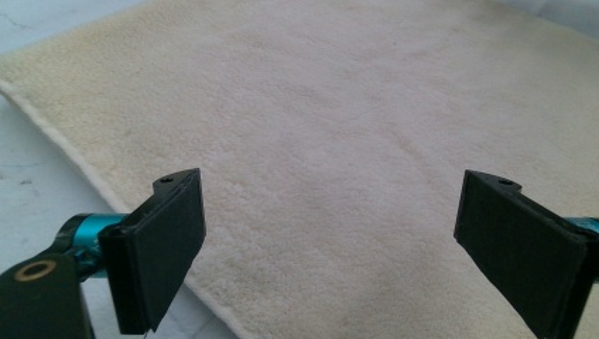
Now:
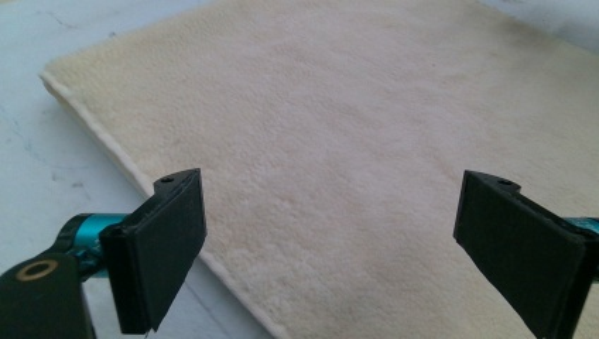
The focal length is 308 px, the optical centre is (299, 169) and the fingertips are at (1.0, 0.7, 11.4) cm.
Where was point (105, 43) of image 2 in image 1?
[52, 38]
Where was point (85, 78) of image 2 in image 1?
[29, 73]
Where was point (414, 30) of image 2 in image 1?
[376, 10]
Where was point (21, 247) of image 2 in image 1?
out of view
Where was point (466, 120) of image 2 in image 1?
[426, 95]
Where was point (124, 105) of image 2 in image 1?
[72, 98]
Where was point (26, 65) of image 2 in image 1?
out of view
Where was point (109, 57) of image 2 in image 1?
[56, 51]
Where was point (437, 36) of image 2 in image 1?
[399, 15]
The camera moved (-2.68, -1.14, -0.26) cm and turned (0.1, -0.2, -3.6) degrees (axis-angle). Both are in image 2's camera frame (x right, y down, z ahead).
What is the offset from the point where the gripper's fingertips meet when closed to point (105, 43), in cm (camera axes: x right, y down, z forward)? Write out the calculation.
Same point in image 1: (52, 38)
Lens distortion: small
Without the rotation = (52, 38) rotated by (-0.1, 0.2, 3.6) degrees = (63, 24)
Shift in x = 63 - 105 = -42 px
Pixels from centre = 63 - 299 = -236 px
Depth = (focal length × move right - pixels from centre × move ahead) / shift = (308 × (-2.68) - (-236) × (-0.26)) / (-42) = (-825.44 - 61.36) / (-42) = -886.8 / (-42) = 21.1 cm
Right of the camera ≈ -13.5 cm
Down from the camera ≈ -8.8 cm
Offset = (right, down, depth) - fingertips = (-13.5, -8.8, 21.1) - (1.0, 0.7, 11.4) = (-14.5, -9.5, 9.7) cm
If I closed now, would that point be between the fingertips? no
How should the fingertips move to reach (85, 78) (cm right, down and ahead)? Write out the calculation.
Same point in image 1: (29, 73)
Lens distortion: small
Without the rotation = (29, 73) rotated by (-0.1, 0.2, 3.6) degrees = (38, 57)
Shift in x = 38 - 85 = -47 px
Pixels from centre = 38 - 299 = -261 px
Depth = (focal length × move right - pixels from centre × move ahead) / shift = (308 × (-2.68) - (-261) × (-0.26)) / (-47) = (-825.44 - 67.86) / (-47) = -893.3 / (-47) = 19.0 cm
Right of the camera ≈ -13.4 cm
Down from the camera ≈ -5.7 cm
Offset = (right, down, depth) - fingertips = (-13.4, -5.7, 19.0) - (1.0, 0.7, 11.4) = (-14.4, -6.4, 7.6) cm
If I closed now, would that point be between the fingertips? no
